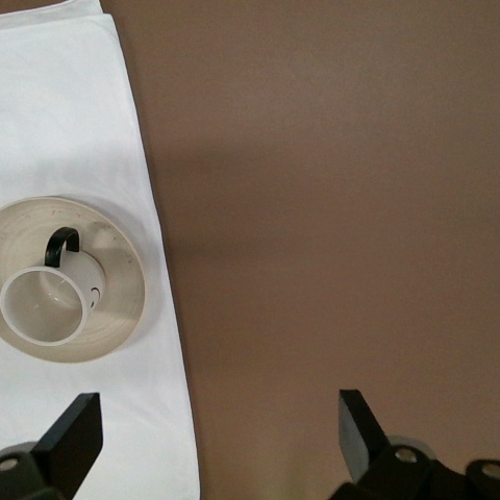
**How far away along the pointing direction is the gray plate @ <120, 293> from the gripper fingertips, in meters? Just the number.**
0.371

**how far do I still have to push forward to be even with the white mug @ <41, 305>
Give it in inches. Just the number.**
14.1

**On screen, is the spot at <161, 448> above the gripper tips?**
no

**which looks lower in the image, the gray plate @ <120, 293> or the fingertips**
the fingertips

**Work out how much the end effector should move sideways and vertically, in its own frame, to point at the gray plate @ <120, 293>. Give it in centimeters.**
left by 15.5, down by 3.9

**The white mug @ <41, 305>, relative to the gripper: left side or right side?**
left

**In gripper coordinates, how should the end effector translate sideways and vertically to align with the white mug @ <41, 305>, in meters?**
left by 0.255, down by 0.052

